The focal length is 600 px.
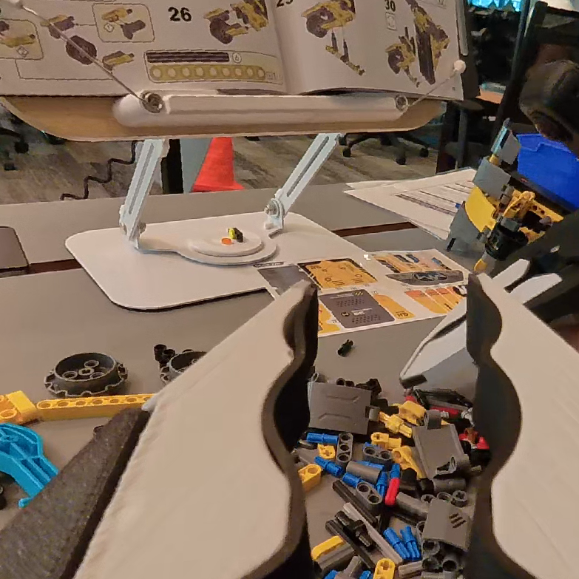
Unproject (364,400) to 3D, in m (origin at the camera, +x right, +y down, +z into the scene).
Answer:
(0.040, 0.059, 0.303)

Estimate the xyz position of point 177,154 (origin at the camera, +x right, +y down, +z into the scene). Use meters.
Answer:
(-0.345, -0.426, 2.129)

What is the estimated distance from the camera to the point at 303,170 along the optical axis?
21.31 inches

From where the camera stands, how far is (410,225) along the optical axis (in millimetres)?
644

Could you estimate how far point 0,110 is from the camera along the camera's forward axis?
15.310ft

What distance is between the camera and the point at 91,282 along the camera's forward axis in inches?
18.96

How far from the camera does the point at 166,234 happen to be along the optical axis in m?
0.567

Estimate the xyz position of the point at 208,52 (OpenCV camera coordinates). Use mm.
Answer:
(-43, -138, 387)

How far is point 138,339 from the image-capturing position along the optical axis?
40.3 cm

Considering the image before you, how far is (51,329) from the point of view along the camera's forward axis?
1.353 feet

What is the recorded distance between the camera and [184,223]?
0.596 m

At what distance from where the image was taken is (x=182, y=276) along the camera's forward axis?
1.600ft
